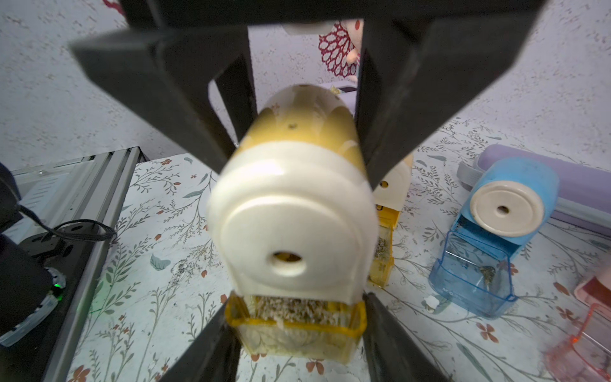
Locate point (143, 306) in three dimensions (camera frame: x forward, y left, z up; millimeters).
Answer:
(191, 143, -99)

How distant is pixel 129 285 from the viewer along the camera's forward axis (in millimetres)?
206

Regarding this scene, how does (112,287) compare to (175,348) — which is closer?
(175,348)

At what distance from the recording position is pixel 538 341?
0.549 feet

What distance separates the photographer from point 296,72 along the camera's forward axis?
490 millimetres

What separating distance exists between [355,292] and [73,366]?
22.8 cm

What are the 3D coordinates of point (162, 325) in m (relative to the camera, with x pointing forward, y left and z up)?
(0.179, 0.118, -0.108)

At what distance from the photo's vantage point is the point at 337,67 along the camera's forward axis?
0.525 meters

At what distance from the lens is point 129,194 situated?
31.4 centimetres

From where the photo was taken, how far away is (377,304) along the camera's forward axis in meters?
0.083

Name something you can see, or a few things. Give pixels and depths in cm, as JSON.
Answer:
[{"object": "table", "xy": [165, 264], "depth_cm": 22.3}, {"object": "yellow sharpener", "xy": [290, 204], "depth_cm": 4.6}, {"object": "tray", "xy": [298, 333], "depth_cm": 7.3}]

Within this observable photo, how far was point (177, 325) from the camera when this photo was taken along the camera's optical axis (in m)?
0.179

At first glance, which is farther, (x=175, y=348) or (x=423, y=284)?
(x=423, y=284)

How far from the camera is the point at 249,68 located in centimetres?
9.2

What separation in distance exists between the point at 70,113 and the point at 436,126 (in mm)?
544

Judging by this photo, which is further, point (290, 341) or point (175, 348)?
point (175, 348)

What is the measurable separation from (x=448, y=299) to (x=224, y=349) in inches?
8.06

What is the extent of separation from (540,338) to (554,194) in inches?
4.38
